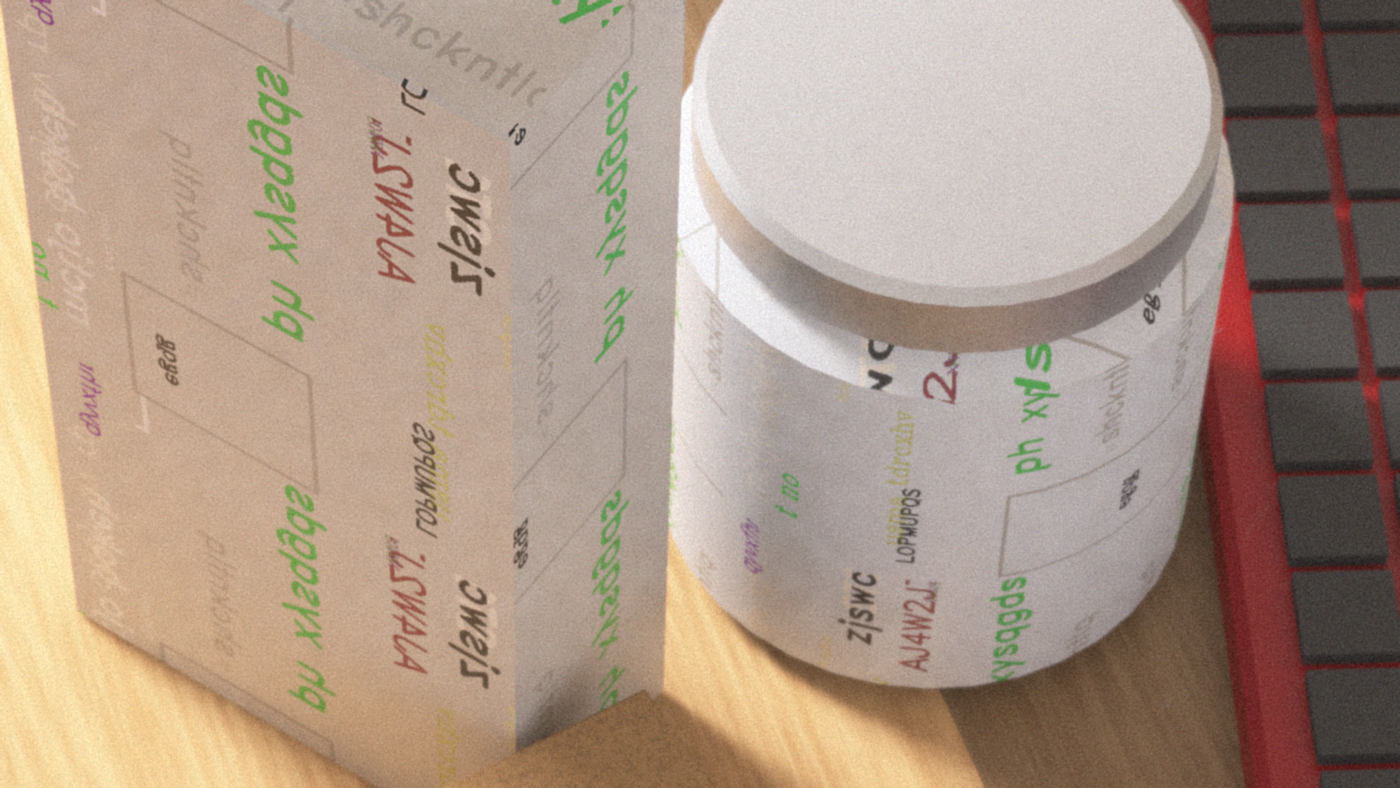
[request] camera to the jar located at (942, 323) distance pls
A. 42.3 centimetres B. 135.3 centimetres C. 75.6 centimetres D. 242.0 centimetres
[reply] C. 75.6 centimetres
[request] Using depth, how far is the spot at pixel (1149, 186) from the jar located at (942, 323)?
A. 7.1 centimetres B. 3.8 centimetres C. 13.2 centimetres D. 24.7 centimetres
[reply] B. 3.8 centimetres
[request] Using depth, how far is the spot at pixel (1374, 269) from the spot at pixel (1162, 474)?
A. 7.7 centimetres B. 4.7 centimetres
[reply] A. 7.7 centimetres
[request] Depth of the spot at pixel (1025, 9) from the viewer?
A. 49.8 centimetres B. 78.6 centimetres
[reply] B. 78.6 centimetres
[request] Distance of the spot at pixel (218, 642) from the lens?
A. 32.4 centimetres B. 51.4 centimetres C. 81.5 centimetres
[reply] C. 81.5 centimetres
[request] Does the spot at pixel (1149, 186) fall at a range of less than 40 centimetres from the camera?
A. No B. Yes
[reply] A. No
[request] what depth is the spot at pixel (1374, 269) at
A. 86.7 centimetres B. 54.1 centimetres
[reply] A. 86.7 centimetres
